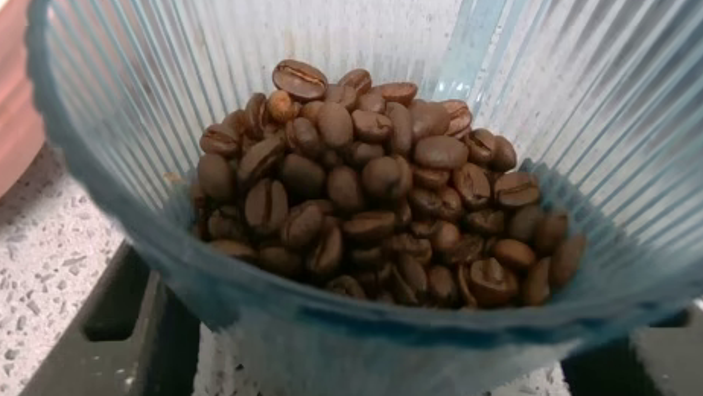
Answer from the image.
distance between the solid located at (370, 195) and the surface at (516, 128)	5 cm.
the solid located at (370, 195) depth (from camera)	10 cm.
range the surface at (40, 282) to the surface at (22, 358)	2 cm.
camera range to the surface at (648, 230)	9 cm.
